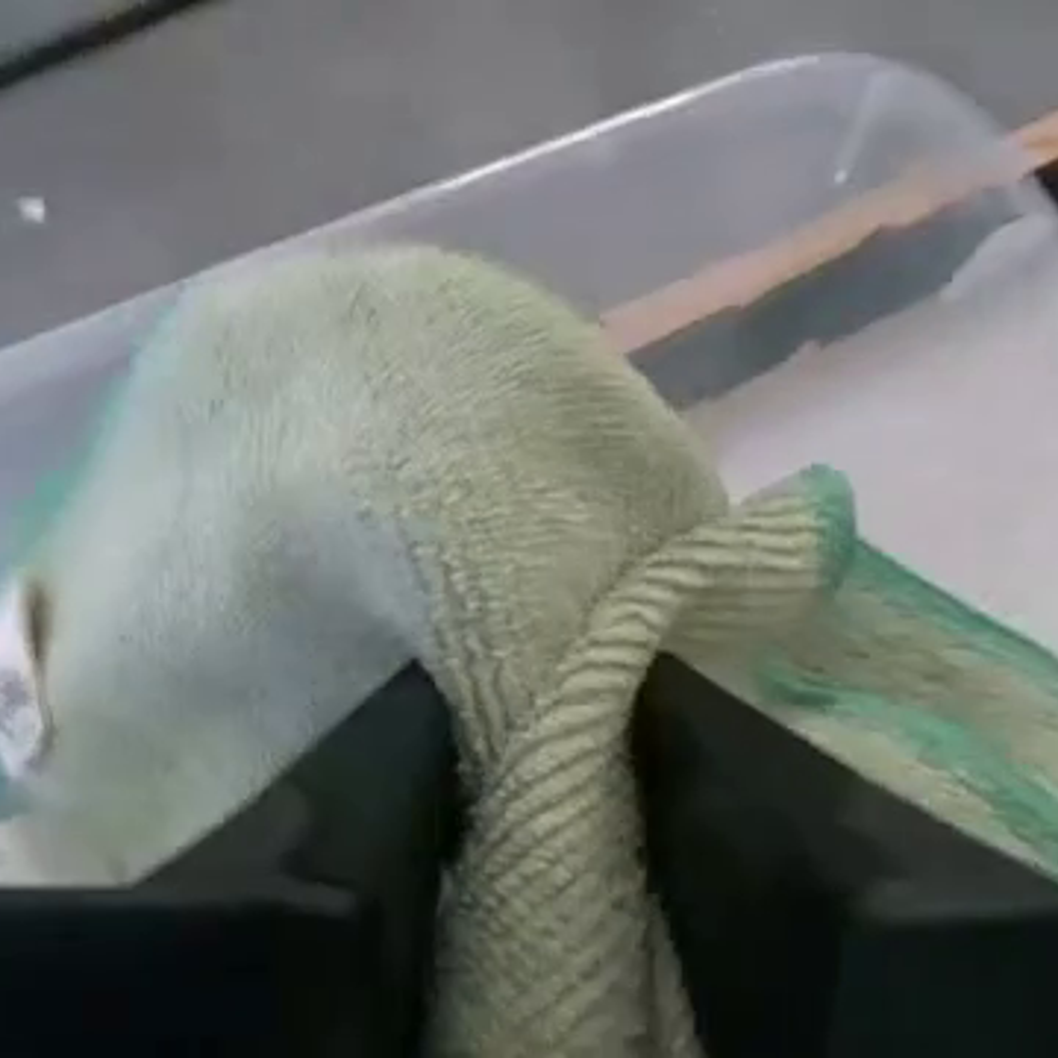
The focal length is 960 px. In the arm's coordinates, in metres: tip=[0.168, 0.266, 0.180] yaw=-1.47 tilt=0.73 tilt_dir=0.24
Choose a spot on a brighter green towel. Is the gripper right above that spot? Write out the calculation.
Brighter green towel: pixel (941, 662)
Going straight down, the gripper lands at: (553, 703)
Error right in the image ≈ 0.048 m
Error up in the image ≈ 0.007 m
Image right, in the arm's axes = (cos(yaw), sin(yaw)) = (cos(-1.47), sin(-1.47)) = (0.101, -0.995)
Image up, in the arm's axes = (-sin(yaw), cos(yaw)) = (0.995, 0.101)
Move = error right × image right + error up × image up = 0.048 × (0.101, -0.995) + 0.007 × (0.995, 0.101) = (0.012, -0.047) m
New position = tip + move = (0.168, 0.266) + (0.012, -0.047) = (0.180, 0.219) m
Distance to move = √(0.012² + (-0.047)²) = 0.049 m
Lined up (within 0.02 m)? 0.049 ≥ 0.02, so no
